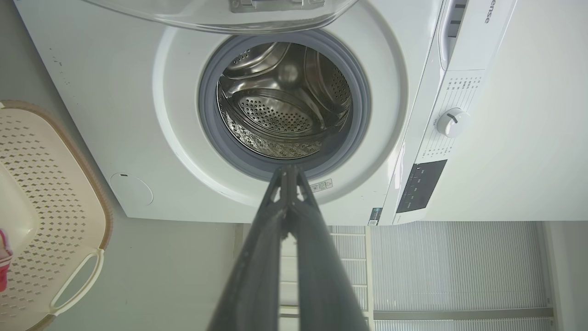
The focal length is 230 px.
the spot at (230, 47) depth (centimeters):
39.8
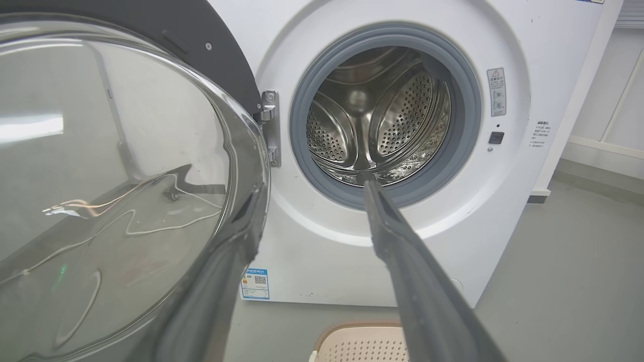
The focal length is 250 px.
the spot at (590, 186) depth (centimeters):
126.8
